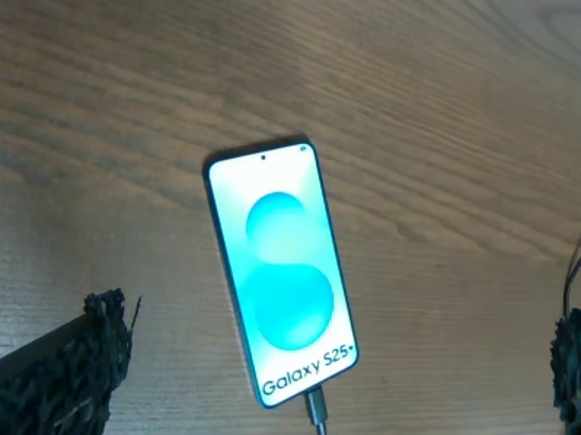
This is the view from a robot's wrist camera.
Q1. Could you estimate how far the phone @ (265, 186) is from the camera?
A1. approximately 12 inches

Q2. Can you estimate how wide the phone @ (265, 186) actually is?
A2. approximately 3 inches

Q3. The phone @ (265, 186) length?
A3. approximately 6 inches

